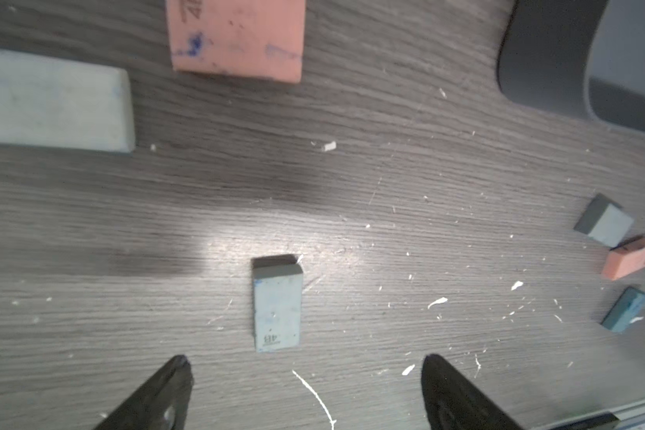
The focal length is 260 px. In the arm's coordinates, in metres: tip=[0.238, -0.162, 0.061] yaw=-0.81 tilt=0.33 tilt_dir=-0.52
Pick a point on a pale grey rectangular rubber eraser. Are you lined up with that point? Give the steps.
Pale grey rectangular rubber eraser: at (277, 280)
Where the gripper would land: (276, 301)
Gap right in the image: about 0.001 m
Gap up in the image: about 0.010 m
Image right, in the arm's axes = (cos(yaw), sin(yaw)) = (cos(-0.81), sin(-0.81)) = (0.689, -0.724)
Image up, in the arm's axes = (-sin(yaw), cos(yaw)) = (0.724, 0.689)
Move = gap right * image right + gap up * image up = 0.001 * (0.689, -0.724) + 0.010 * (0.724, 0.689) = (0.008, 0.006) m
Goal = tip + move = (0.238, -0.162) + (0.008, 0.006) = (0.246, -0.156) m
Length of the move = sqrt(0.008^2 + 0.006^2) = 0.010 m
Lined up (within 0.02 m)? 0.010 < 0.02, so yes
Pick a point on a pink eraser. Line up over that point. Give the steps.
Pink eraser: at (241, 37)
Where the gripper would land: (276, 301)
Gap right in the image: about -0.008 m
Gap up in the image: about 0.104 m
Image right, in the arm's axes = (cos(yaw), sin(yaw)) = (cos(-0.81), sin(-0.81)) = (0.689, -0.724)
Image up, in the arm's axes = (-sin(yaw), cos(yaw)) = (0.724, 0.689)
Move = gap right * image right + gap up * image up = -0.008 * (0.689, -0.724) + 0.104 * (0.724, 0.689) = (0.070, 0.077) m
Goal = tip + move = (0.238, -0.162) + (0.070, 0.077) = (0.308, -0.085) m
Length of the move = sqrt(0.070^2 + 0.077^2) = 0.104 m
Lined up before moving (within 0.02 m)? 0.104 >= 0.02, so no
